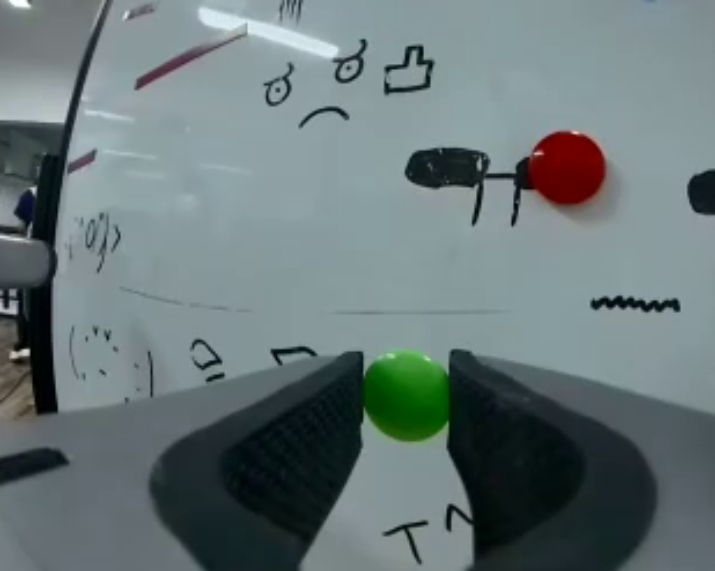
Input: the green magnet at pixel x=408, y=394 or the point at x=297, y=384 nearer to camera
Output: the point at x=297, y=384
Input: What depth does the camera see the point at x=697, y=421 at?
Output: approximately 5.2 cm
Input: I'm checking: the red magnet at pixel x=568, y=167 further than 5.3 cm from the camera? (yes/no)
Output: yes
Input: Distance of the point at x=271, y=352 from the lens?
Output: approximately 18.7 cm
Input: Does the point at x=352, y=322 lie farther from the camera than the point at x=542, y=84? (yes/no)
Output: yes
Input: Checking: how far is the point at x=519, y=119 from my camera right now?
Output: approximately 12.3 cm
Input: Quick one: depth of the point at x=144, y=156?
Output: approximately 23.4 cm
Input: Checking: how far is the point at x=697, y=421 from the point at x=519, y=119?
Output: approximately 12.2 cm
